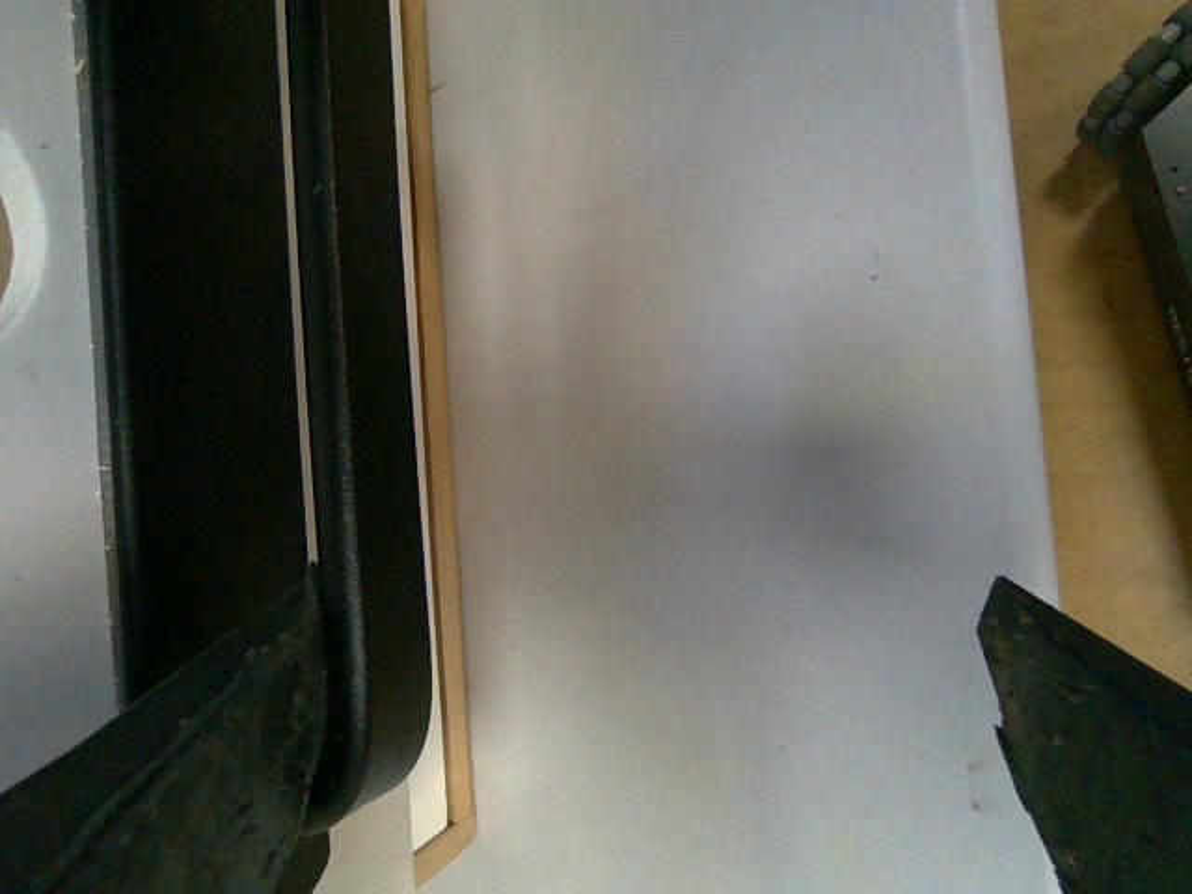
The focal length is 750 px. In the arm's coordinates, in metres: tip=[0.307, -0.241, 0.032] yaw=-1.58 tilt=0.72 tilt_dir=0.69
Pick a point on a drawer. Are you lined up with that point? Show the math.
Drawer: at (38, 559)
Spot straight below the gripper: (843, 536)
Offset right in the image ~ -0.070 m
Offset up in the image ~ 0.005 m, after correcting for the viewing angle (in raw pixels, the point is below the landing spot)
Image right, in the arm's axes = (cos(yaw), sin(yaw)) = (cos(-1.58), sin(-1.58)) = (-0.009, -1.000)
Image up, in the arm's axes = (-sin(yaw), cos(yaw)) = (1.000, -0.009)
Move = offset right * image right + offset up * image up = -0.070 * (-0.009, -1.000) + 0.005 * (1.000, -0.009) = (0.006, 0.070) m
New position = tip + move = (0.307, -0.241) + (0.006, 0.070) = (0.313, -0.171) m
Distance to move = sqrt(0.006**2 + 0.070**2) = 0.070 m
Lined up (within 0.02 m)? 0.070 >= 0.02, so no
